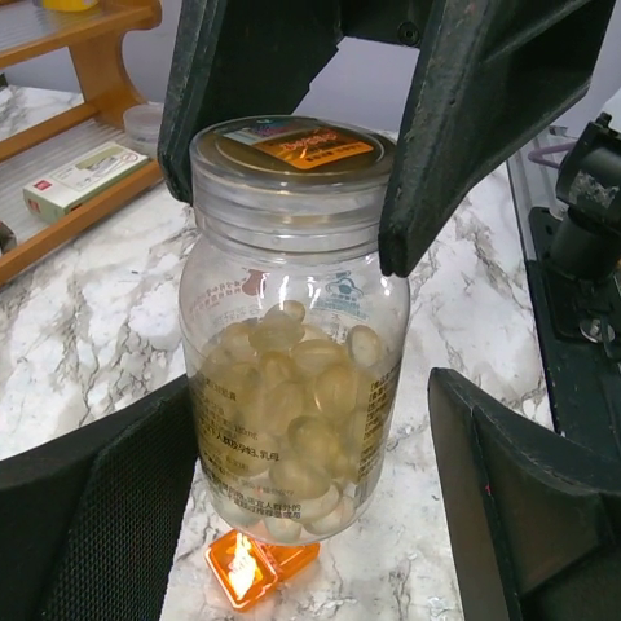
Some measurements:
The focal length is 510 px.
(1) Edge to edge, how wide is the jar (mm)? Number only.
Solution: 45
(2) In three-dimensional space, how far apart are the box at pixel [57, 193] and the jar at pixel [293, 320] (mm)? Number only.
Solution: 484
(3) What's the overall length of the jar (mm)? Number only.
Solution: 97
